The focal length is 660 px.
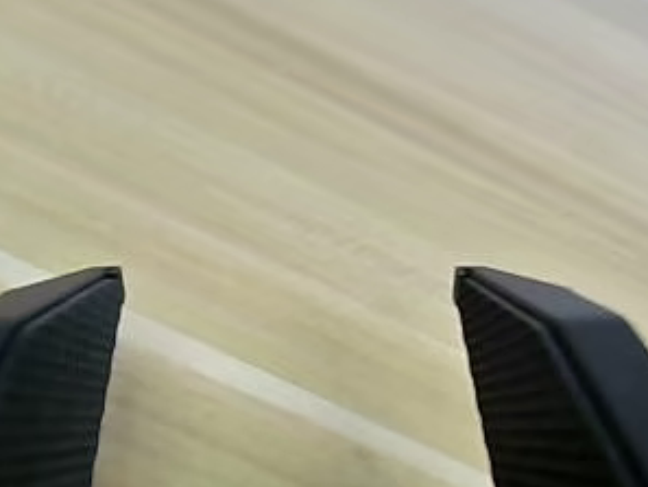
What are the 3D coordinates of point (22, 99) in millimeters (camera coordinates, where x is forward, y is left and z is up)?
(142, 66, 32)

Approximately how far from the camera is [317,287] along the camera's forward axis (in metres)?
0.14

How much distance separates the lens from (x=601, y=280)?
18.4 centimetres

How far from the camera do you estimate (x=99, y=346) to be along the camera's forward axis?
0.309ft

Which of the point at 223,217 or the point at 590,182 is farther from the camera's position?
the point at 590,182

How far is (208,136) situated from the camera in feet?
0.52

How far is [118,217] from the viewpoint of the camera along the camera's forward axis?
0.13 meters

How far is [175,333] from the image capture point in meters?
0.12

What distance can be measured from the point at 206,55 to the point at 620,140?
0.16 m

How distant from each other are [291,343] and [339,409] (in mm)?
15

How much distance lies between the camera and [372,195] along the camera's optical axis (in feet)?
0.56

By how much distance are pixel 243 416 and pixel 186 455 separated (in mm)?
12

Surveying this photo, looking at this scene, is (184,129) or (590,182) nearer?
(184,129)

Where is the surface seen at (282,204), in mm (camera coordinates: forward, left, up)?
(154, 10, 9)

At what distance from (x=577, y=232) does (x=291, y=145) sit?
0.09m

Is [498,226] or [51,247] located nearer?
[51,247]

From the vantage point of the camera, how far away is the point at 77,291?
0.09m

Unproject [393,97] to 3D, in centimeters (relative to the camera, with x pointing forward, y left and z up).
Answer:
(20.9, -2.2, 4.6)

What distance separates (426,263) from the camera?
0.526 ft

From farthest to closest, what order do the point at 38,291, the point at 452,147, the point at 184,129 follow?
the point at 452,147 → the point at 184,129 → the point at 38,291

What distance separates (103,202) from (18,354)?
6.9cm

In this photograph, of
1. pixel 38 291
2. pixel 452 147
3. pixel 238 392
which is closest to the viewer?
pixel 38 291
